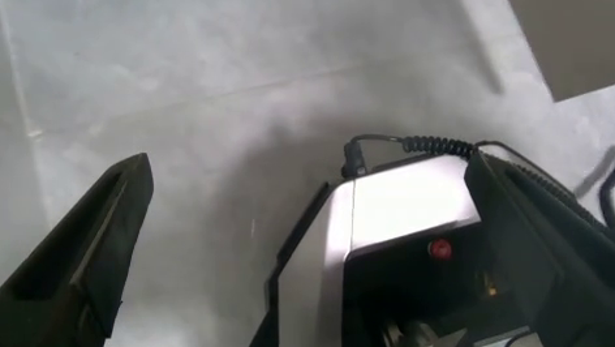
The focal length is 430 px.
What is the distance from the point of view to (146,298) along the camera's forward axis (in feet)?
2.450

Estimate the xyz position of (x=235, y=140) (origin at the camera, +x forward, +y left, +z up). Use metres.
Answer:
(0.789, 0.137, 0.060)

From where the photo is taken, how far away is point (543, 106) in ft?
2.900

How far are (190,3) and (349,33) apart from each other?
30.5 centimetres

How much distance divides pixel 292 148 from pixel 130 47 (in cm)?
35.0

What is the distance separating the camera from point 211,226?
0.772 meters

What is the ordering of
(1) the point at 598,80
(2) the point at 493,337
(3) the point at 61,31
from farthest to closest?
1. (3) the point at 61,31
2. (1) the point at 598,80
3. (2) the point at 493,337

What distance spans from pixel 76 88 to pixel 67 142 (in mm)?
101

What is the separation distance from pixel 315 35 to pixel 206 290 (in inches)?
20.46

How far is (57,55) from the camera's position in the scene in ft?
2.458

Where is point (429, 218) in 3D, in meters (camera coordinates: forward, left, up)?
(0.570, -0.158, -0.060)

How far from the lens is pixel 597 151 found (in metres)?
0.895

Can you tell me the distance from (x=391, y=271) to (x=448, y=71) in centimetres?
47.3

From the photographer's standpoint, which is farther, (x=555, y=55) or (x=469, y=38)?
(x=469, y=38)

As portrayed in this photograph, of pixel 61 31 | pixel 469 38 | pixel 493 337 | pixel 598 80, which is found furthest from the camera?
pixel 469 38

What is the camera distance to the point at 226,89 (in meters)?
0.793

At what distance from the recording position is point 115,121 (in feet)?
2.486

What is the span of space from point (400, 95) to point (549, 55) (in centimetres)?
24.9

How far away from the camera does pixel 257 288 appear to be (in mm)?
772

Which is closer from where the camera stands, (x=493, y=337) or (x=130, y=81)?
(x=493, y=337)

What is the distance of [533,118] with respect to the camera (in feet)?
2.886

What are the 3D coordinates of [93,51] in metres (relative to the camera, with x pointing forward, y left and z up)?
(0.760, 0.394, 0.223)

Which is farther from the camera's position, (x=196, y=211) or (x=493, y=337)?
(x=196, y=211)
